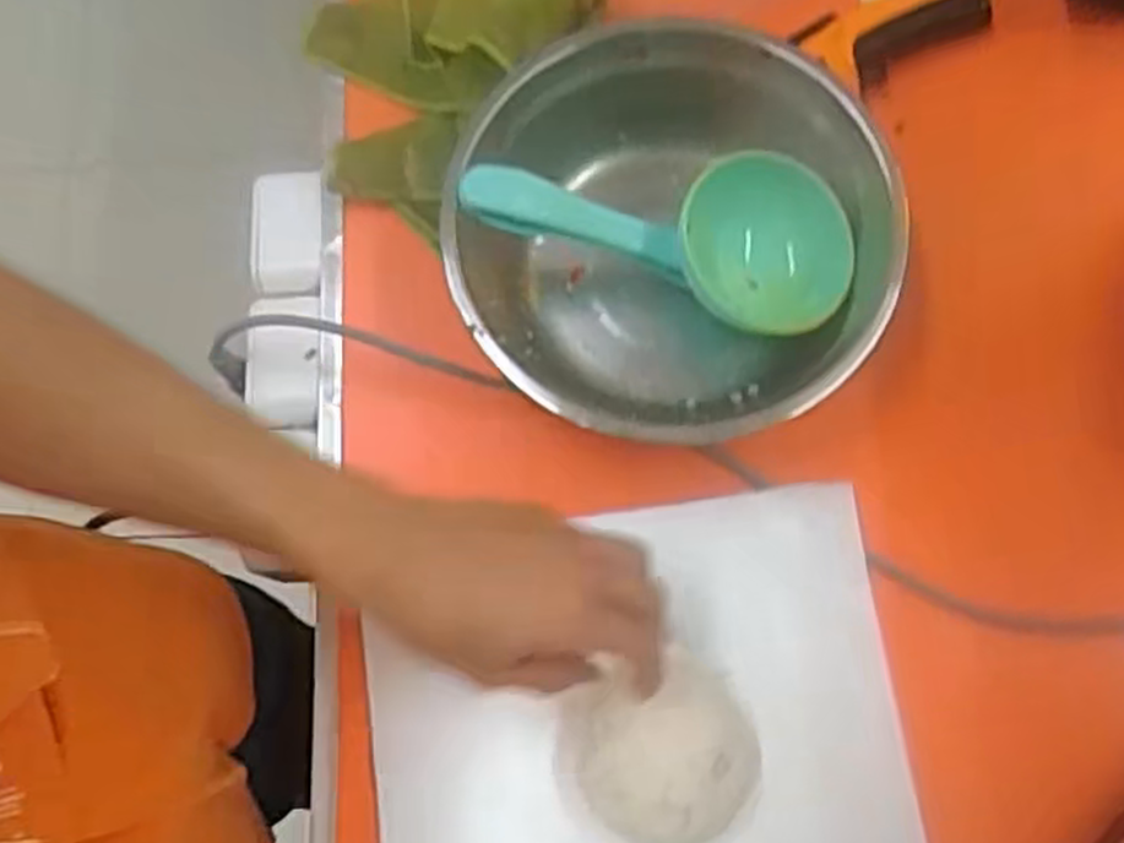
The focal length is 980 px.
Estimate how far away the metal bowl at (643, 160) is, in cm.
53.7
